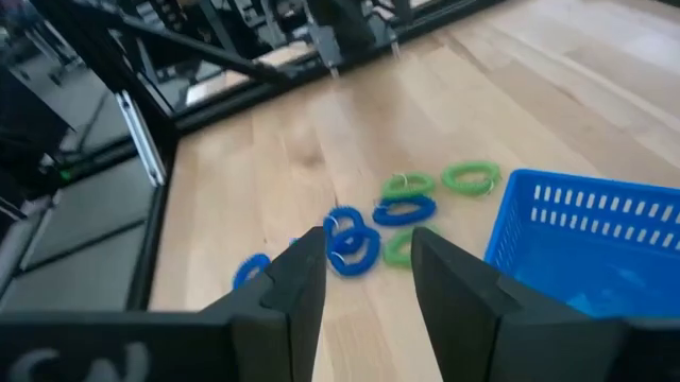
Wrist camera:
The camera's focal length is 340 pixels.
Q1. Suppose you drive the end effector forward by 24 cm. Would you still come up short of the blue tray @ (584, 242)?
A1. no

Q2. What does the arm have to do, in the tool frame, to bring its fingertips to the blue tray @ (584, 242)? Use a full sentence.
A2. It's 18.1 cm right, 7.6 cm down and 13.9 cm forward in the gripper's frame.

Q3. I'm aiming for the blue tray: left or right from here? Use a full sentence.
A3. Measured against the claw, the blue tray lies right.

